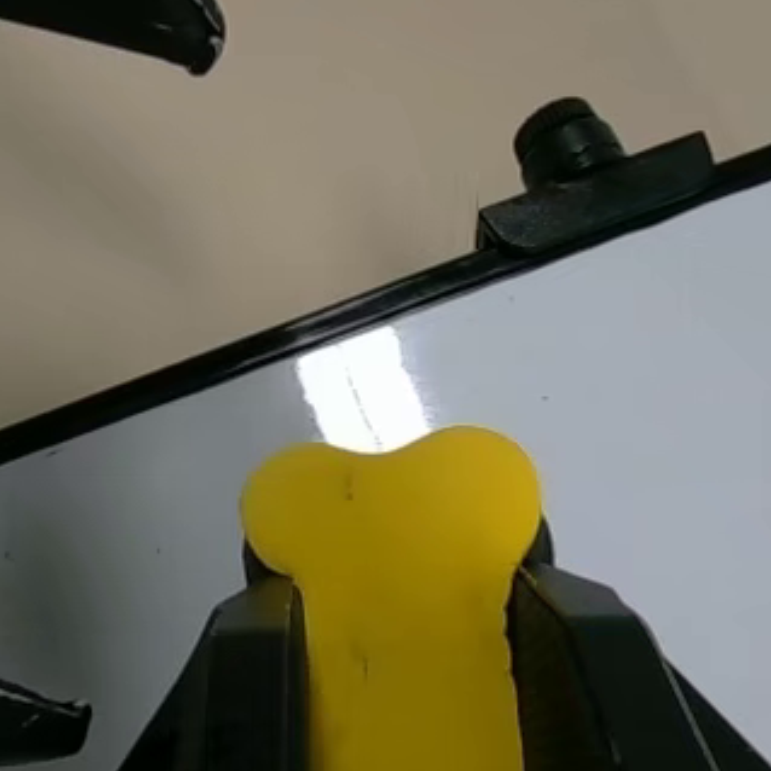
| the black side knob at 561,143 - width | 1.2 centimetres |
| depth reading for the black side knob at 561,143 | 12.5 centimetres |
